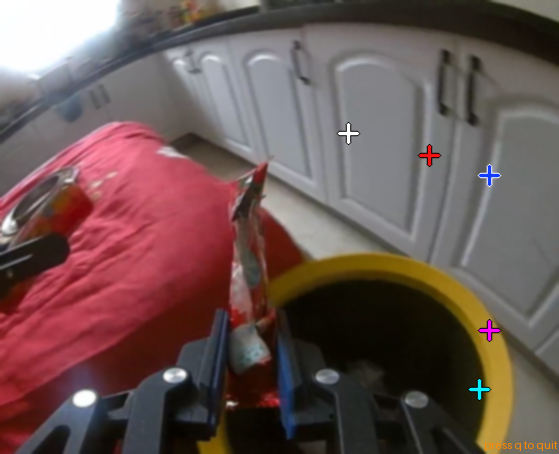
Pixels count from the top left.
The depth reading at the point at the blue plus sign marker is 449 mm.
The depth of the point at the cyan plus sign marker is 188 mm.
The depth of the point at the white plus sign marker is 727 mm.
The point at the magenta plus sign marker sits 202 mm from the camera.
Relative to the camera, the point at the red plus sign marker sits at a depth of 553 mm.
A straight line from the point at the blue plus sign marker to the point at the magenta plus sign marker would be 374 mm long.
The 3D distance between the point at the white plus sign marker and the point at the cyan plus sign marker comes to 660 mm.
